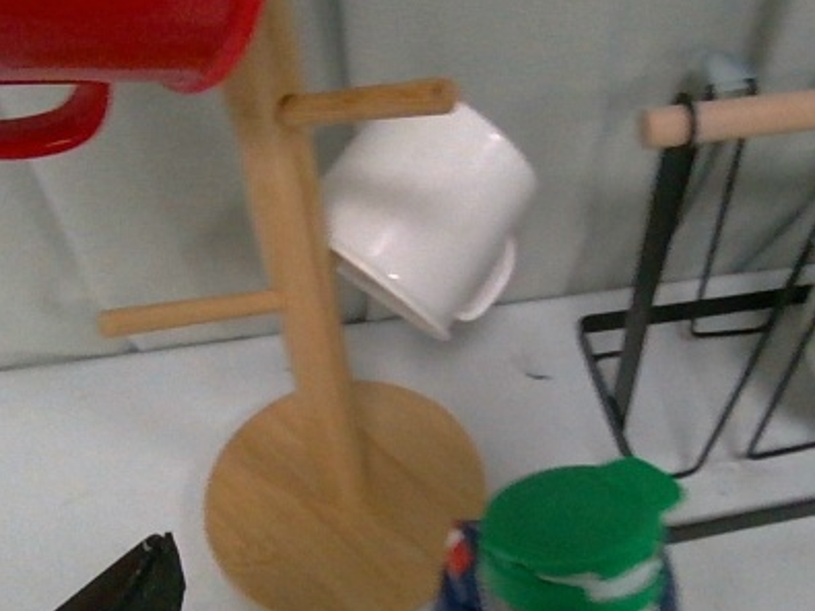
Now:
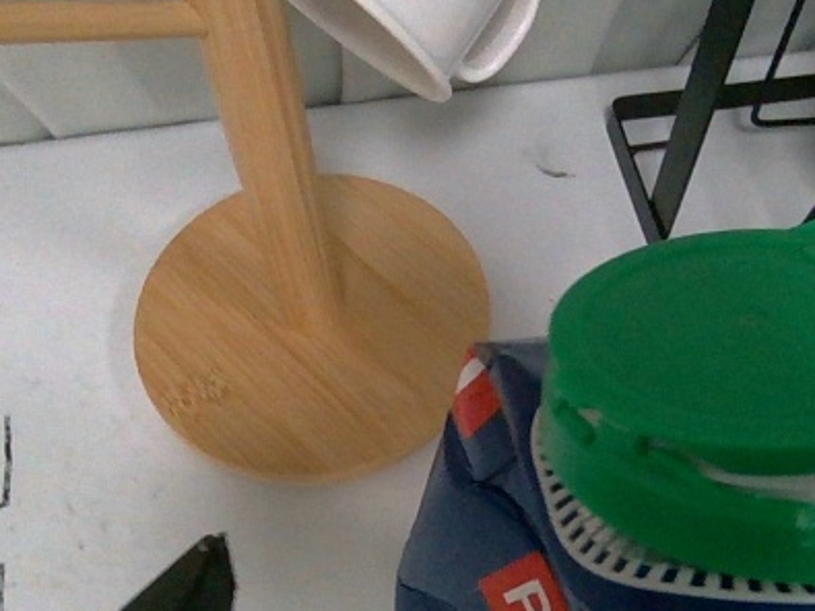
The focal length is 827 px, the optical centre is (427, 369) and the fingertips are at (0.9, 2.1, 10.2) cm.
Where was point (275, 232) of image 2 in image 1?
[319, 432]
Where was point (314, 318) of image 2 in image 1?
[346, 496]
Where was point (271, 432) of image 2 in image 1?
[311, 587]
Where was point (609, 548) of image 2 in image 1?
out of view
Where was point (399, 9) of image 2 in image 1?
[410, 288]
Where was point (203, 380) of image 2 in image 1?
[258, 546]
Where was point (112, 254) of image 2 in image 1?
[185, 445]
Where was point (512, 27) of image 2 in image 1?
[495, 280]
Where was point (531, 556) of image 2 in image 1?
out of view
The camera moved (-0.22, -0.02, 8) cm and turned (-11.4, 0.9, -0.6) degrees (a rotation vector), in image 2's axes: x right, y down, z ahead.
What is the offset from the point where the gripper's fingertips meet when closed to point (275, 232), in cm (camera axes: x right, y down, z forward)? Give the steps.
In image 1: (319, 432)
Lens distortion: small
Without the rotation = (319, 432) rotated by (11.4, -0.9, 0.6) degrees = (305, 266)
Parallax in y = 266 − 232 = 34 px
Pixels from centre = 266 − 369 = -103 px
Depth = (focal length × move down − pixels from centre × move ahead) / parallax = (827 × (-0.02) − (-103) × 8) / 34 = (-16.54 − (-824)) / 34 = 807.46 / 34 = 23.7 cm
Right of the camera = (x − centre x) × depth / focal length = (275 − 427) × 23.7 / 827 = -4.4 cm
Down from the camera = (y − centre y) × depth / focal length = (232 − 369) × 23.7 / 827 = -3.9 cm
Offset = (right, down, depth) − fingertips = (-4.4, -3.9, 23.7) − (0.9, 2.1, 10.2) = (-5.3, -6.0, 13.5) cm
Between the fingers? no
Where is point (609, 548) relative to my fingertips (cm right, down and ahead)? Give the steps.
In image 1: out of view, so can't triangulate
Estimated depth ≈ 5.8 cm
Right of the camera = (x − centre x) × depth / focal length = (609 − 427) × 5.8 / 827 = 1.3 cm
Down from the camera = (y − centre y) × depth / focal length = (548 − 369) × 5.8 / 827 = 1.3 cm
Offset = (right, down, depth) − fingertips = (1.3, 1.3, 5.8) − (0.9, 2.1, 10.2) = (0.4, -0.8, -4.4) cm
Between the fingers? no
